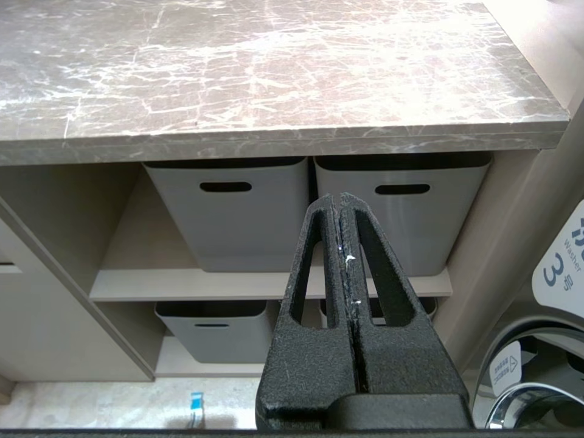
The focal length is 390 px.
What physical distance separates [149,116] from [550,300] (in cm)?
49.9

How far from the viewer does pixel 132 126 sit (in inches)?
17.33

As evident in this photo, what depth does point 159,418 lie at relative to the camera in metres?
1.059

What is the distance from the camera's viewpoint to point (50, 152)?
0.453m

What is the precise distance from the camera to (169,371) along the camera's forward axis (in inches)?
43.57

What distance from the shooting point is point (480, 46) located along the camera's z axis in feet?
1.677

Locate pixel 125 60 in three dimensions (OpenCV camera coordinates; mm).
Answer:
(-229, -218, 548)

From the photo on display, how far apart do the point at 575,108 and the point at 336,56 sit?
28.4 cm

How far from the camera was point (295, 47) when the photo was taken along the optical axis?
1.782ft

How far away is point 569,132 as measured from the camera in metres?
0.413

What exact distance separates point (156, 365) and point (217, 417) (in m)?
0.226

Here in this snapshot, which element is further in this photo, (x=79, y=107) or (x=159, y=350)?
(x=159, y=350)

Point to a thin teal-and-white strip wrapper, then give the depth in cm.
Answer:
(194, 403), 108.0 cm

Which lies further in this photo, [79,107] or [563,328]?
[79,107]

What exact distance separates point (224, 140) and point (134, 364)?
815 millimetres

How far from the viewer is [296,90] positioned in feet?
1.532

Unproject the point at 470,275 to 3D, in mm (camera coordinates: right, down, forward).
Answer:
(302, 95, 656)

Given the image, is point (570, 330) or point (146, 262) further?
point (146, 262)
